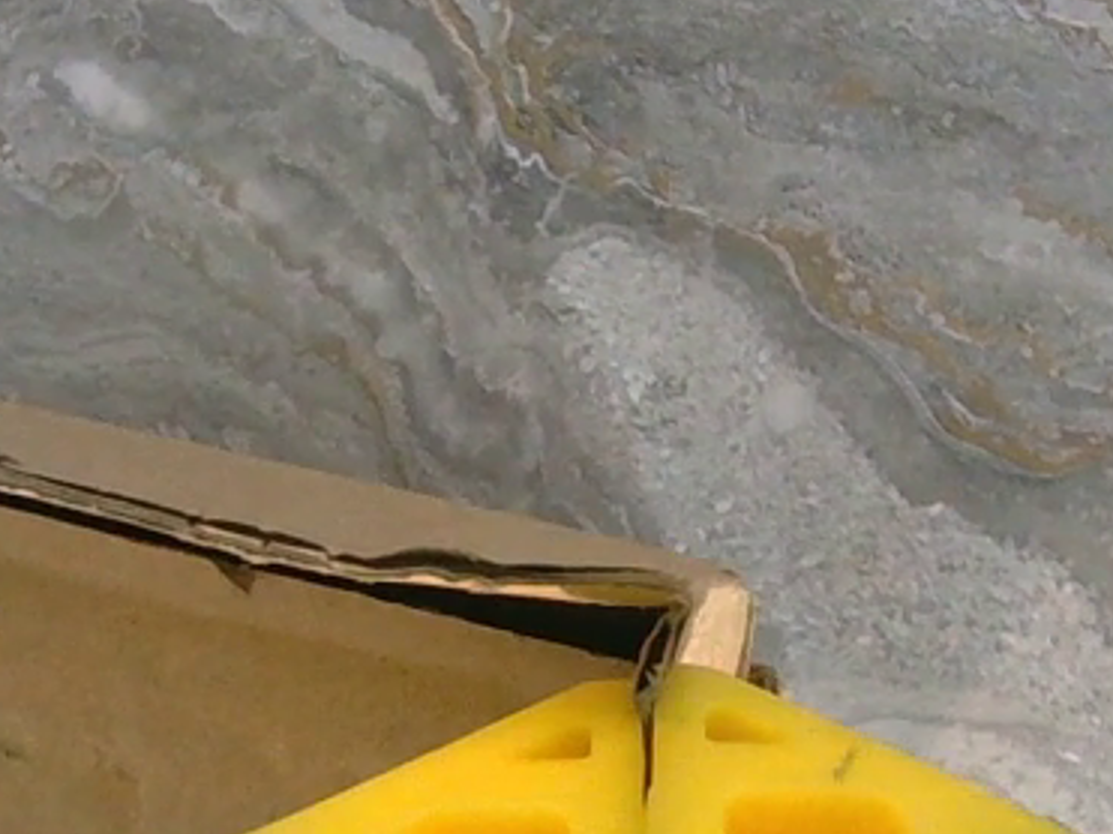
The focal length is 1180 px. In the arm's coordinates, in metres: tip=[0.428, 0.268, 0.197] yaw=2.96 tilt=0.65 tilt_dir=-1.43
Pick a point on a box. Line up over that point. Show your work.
Box: pixel (25, 730)
Spot straight below the gripper: (824, 577)
Offset right in the image ≈ -0.063 m
Offset up in the image ≈ -0.002 m
Image right, in the arm's axes = (cos(yaw), sin(yaw)) = (cos(2.96), sin(2.96)) = (-0.984, 0.181)
Image up, in the arm's axes = (-sin(yaw), cos(yaw)) = (-0.181, -0.984)
Move = offset right × image right + offset up × image up = -0.063 × (-0.984, 0.181) + (-0.002) × (-0.181, -0.984) = (0.062, -0.009) m
Goal = tip + move = (0.428, 0.268) + (0.062, -0.009) = (0.490, 0.259) m
Distance to move = √(0.062² + (-0.009)²) = 0.063 m
Lined up before the move (within 0.02 m)? 0.063 ≥ 0.02, so no
